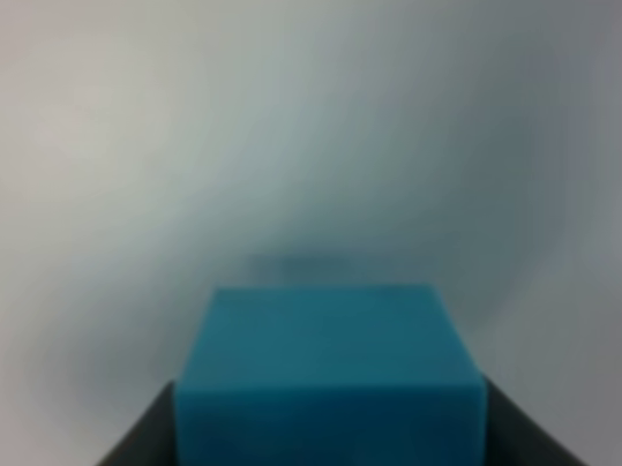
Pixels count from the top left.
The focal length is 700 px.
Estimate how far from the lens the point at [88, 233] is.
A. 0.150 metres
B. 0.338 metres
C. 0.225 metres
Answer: A. 0.150 metres
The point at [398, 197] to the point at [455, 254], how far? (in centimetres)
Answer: 1.9 centimetres
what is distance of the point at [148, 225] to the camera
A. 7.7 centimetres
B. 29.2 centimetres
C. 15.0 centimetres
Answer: C. 15.0 centimetres
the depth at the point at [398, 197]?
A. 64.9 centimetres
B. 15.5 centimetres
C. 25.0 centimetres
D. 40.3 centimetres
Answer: B. 15.5 centimetres
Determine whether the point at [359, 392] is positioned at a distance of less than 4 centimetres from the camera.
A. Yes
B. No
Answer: B. No
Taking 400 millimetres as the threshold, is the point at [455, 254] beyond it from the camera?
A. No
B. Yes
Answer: A. No
